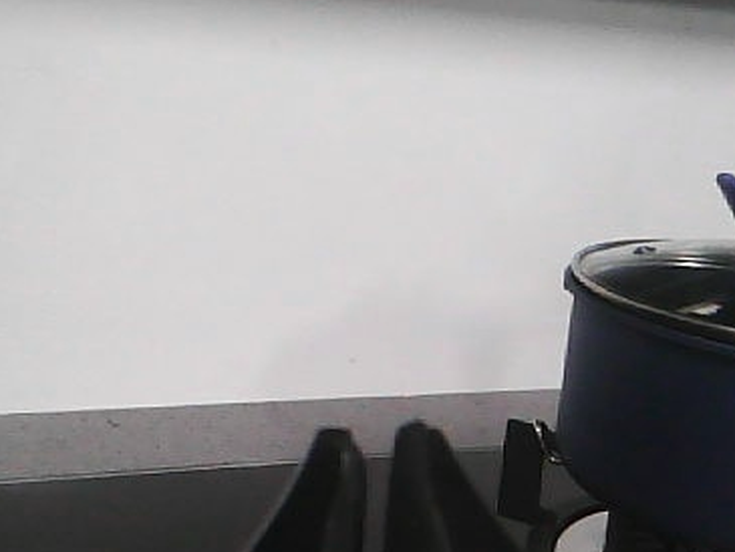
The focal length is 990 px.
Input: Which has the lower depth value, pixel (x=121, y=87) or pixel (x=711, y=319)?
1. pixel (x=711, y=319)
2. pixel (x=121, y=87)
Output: 1
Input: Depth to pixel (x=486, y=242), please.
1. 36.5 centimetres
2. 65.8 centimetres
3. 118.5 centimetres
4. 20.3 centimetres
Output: 2
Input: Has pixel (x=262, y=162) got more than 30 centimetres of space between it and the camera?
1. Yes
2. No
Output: 1
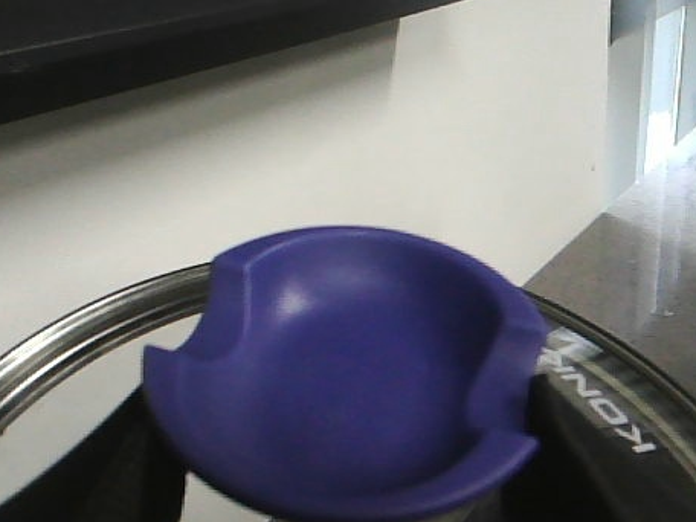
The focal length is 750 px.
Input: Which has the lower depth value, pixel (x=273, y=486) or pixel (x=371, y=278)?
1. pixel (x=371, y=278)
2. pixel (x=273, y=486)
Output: 2
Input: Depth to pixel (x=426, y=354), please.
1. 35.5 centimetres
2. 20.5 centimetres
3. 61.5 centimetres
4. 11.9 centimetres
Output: 4
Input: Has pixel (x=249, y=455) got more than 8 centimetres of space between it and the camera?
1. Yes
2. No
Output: 1
